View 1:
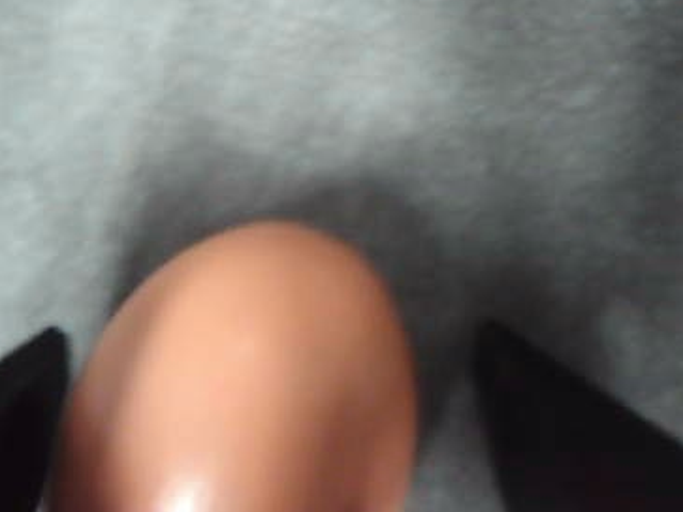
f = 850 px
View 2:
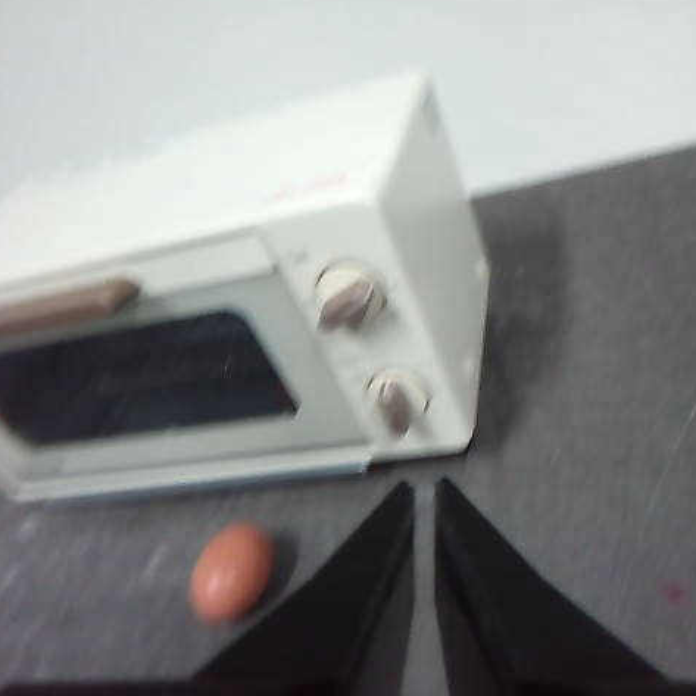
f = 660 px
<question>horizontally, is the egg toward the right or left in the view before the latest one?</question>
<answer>left</answer>
